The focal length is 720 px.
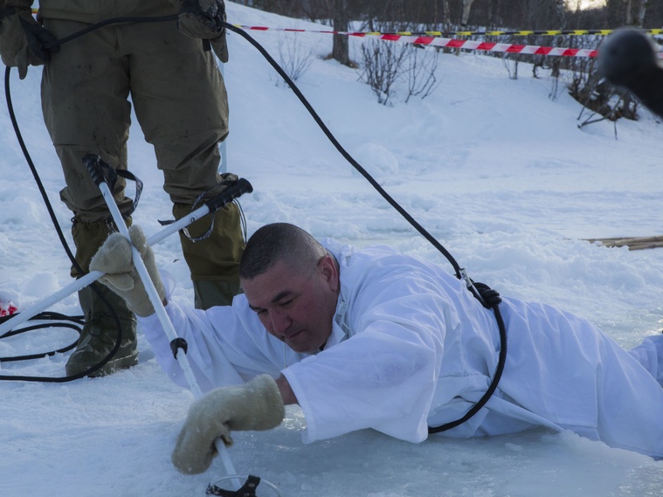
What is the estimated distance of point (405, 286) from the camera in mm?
1674

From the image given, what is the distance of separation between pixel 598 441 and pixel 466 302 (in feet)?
1.72

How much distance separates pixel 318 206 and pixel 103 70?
3.49 meters

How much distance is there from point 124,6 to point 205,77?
37 cm

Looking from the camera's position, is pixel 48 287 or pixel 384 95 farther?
pixel 384 95

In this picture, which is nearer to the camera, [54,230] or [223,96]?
[223,96]

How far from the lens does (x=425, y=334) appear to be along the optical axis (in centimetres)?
147

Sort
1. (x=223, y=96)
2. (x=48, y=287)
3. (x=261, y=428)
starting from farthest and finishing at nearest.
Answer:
1. (x=48, y=287)
2. (x=223, y=96)
3. (x=261, y=428)

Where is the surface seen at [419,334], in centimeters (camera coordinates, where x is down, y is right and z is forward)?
(17, 18, 146)

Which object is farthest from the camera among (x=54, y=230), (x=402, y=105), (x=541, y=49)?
(x=402, y=105)

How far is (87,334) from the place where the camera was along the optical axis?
2622 millimetres

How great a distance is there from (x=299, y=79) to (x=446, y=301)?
10.4m

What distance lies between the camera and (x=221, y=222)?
2.70 meters

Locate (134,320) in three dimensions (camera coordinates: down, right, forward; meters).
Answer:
(0.27, -0.75, 2.73)

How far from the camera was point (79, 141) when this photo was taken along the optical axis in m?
2.49

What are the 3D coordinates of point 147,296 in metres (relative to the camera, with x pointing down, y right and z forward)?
(0.13, -0.49, 1.91)

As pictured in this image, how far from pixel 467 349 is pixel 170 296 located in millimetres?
840

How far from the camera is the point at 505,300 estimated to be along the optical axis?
2.04m

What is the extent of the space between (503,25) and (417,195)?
14874mm

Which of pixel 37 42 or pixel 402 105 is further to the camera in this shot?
pixel 402 105

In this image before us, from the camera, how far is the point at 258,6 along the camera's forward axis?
19651 millimetres

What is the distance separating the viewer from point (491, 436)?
201 centimetres

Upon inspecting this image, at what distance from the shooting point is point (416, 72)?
12.4m
